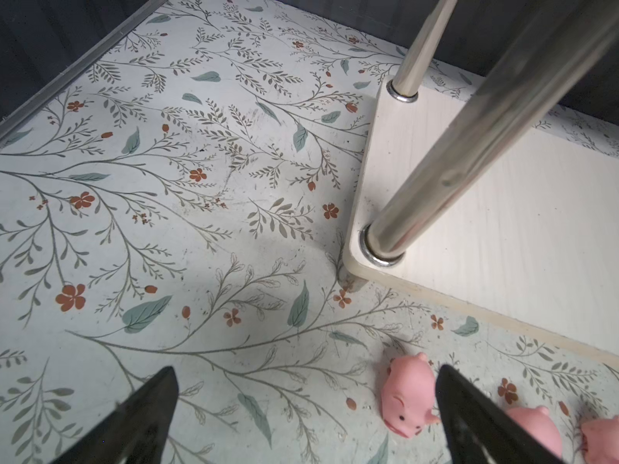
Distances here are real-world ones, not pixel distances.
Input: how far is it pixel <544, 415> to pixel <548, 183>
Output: About 17 centimeters
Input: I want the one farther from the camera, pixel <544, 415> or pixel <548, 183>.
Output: Pixel <548, 183>
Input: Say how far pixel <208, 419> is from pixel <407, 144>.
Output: About 24 centimeters
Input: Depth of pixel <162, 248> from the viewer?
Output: About 21 centimeters
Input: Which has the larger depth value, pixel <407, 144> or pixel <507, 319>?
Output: Pixel <407, 144>
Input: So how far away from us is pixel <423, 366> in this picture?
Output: About 18 centimeters
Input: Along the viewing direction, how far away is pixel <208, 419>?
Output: About 16 centimeters
